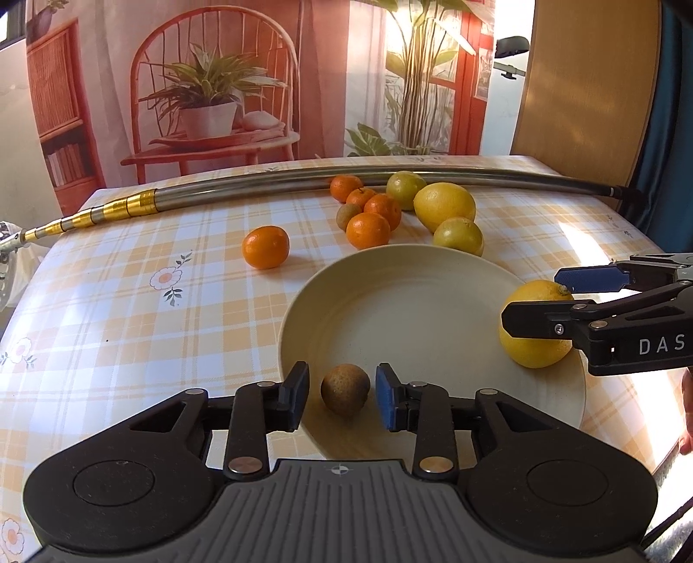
(1) Suppose the orange at (x=265, y=245) and the big yellow lemon at (x=530, y=352) traded spots. Would the orange at (x=265, y=245) then be farther from the camera than the big yellow lemon at (x=530, y=352)?
Solution: no
(2) Which direction, right or left, would a camera pan that heads away from the big yellow lemon at (x=530, y=352)?
Solution: left
(3) With the camera held level facing south, which way from centre lies the big yellow lemon at (x=530, y=352), east or west?
Solution: west
(4) In pixel coordinates where y counts downward from the top row, which of the small brown fruit at (x=345, y=388) or the orange at (x=265, y=245) has the smaller y value?
Solution: the orange
(5) Would it be correct to say the orange at (x=265, y=245) sits farther from the lens than the small brown fruit at (x=345, y=388)?
Solution: yes
